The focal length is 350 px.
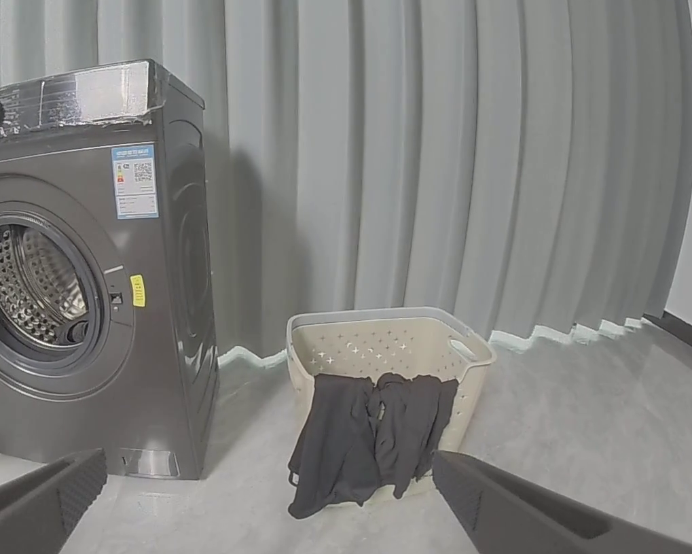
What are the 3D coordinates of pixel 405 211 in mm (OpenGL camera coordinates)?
(196, 209, -1149)

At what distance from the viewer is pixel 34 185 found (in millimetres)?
419

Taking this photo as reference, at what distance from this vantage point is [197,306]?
0.718m

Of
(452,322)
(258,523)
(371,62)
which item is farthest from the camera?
(371,62)

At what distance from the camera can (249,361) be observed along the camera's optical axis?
120.1 centimetres

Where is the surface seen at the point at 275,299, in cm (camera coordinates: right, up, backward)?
(-23.0, -7.4, -115.0)

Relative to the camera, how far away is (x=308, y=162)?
1.083 meters

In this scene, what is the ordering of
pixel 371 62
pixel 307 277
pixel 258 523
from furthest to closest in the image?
pixel 307 277, pixel 371 62, pixel 258 523

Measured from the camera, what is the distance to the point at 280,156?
3.341 ft

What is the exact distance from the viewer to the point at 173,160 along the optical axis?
1.730 ft

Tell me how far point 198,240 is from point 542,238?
1231 mm

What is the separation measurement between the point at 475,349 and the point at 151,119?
0.726m

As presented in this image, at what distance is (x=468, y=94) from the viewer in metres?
1.062

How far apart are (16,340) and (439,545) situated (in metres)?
0.983

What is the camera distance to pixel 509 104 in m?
1.109

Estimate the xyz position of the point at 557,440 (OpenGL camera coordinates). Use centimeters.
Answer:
(62.2, -45.4, -91.8)

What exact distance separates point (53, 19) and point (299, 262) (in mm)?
1142

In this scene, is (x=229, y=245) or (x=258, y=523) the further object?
(x=229, y=245)

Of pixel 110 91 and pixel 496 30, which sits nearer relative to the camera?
pixel 110 91

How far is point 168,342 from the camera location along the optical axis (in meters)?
0.551

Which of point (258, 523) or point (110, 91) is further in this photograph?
point (258, 523)

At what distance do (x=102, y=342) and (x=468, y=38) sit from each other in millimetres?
1307

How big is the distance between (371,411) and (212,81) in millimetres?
960
